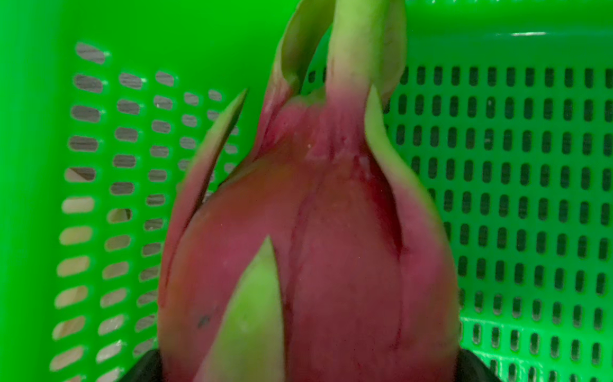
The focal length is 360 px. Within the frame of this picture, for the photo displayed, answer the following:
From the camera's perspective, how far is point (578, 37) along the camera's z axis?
0.126 meters

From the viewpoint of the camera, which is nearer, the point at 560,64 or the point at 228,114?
the point at 228,114

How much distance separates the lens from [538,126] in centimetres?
13.1

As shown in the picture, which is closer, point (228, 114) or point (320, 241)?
point (320, 241)

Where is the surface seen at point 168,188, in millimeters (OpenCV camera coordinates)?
(-45, -1, 117)

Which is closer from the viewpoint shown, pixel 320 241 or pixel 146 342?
pixel 320 241

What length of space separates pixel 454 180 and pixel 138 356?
12.5cm

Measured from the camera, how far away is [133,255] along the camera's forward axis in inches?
4.33

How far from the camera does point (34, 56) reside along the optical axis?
0.079 m

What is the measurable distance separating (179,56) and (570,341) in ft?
0.544

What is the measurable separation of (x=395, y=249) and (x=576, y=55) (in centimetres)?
11.3

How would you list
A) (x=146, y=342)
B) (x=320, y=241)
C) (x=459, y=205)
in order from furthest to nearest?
1. (x=459, y=205)
2. (x=146, y=342)
3. (x=320, y=241)

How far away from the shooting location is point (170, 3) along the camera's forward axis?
0.097 m

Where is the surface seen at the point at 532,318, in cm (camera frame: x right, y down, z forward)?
(8.5, 4.5, 13.6)

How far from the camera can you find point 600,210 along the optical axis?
0.128 metres

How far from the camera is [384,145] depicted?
78 millimetres

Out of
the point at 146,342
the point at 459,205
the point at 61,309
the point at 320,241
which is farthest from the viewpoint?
the point at 459,205

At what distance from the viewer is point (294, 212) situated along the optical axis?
0.240 ft

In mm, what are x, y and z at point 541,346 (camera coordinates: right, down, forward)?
(87, 54, 135)

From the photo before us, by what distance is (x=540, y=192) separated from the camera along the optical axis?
0.132 metres

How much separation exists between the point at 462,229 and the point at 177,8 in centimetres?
12.5

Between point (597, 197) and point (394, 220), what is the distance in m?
0.101

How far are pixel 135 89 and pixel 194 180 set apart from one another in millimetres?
39
